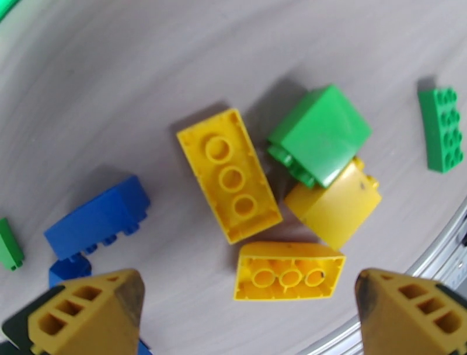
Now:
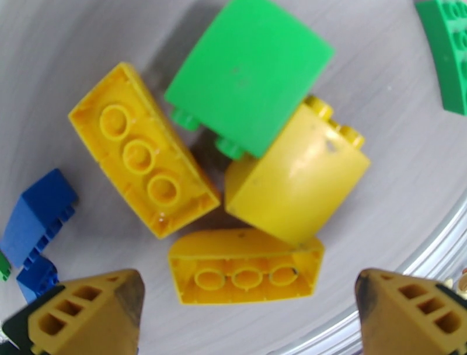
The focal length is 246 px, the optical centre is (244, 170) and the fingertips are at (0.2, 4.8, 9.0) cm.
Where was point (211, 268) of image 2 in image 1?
[267, 268]
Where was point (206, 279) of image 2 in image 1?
[259, 278]
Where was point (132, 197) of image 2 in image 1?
[217, 208]
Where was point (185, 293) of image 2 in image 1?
[240, 290]
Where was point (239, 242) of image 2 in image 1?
[289, 250]
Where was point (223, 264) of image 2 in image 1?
[277, 265]
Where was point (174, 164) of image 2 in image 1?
[256, 189]
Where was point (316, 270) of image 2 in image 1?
[336, 275]
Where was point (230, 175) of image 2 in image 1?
[293, 200]
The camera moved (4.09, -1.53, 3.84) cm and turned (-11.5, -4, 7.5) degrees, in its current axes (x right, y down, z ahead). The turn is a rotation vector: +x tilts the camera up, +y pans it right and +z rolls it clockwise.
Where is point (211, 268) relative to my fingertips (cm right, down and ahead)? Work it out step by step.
In image 1: (267, 268)
Lens distortion: too large to triangulate
Depth by eye ≈ 9.4 cm
Right of the camera ≈ -1.4 cm
Down from the camera ≈ 4.0 cm
From the fingertips = (right, down, depth) − fingertips = (-1.4, 4.0, 9.4) − (0.2, 4.8, 9.0) = (-1.6, -0.8, 0.4) cm
Between the fingers? maybe
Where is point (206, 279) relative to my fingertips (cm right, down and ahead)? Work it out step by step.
In image 1: (259, 278)
Lens distortion: too large to triangulate
Depth by eye ≈ 10.0 cm
Right of the camera ≈ -1.7 cm
Down from the camera ≈ 4.9 cm
From the fingertips = (right, down, depth) − fingertips = (-1.7, 4.9, 10.0) − (0.2, 4.8, 9.0) = (-1.9, 0.1, 1.0) cm
Between the fingers? maybe
